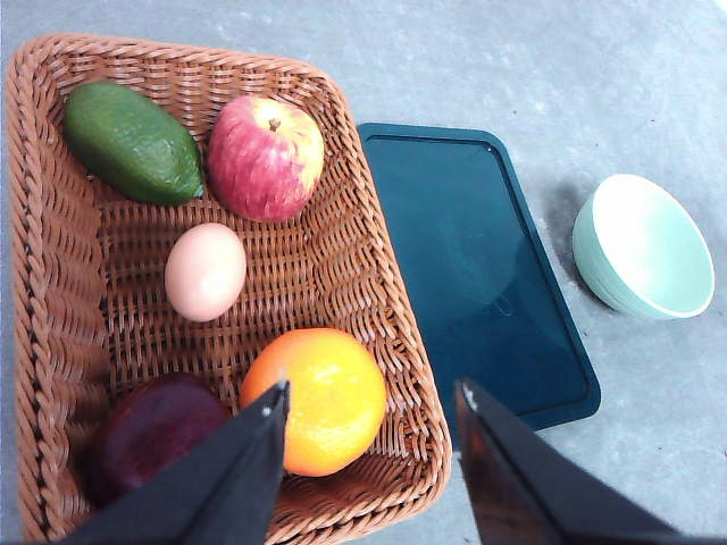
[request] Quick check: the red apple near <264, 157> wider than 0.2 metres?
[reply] no
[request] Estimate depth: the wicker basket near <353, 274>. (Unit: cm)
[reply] 33.5 centimetres, roughly.
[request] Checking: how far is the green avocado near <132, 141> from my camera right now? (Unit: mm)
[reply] 289 millimetres from the camera.
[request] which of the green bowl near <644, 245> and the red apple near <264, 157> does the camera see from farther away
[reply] Farther: the green bowl
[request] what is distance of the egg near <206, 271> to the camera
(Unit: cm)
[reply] 28.5 centimetres or so.
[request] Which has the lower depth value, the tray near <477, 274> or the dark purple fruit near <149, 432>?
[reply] the dark purple fruit
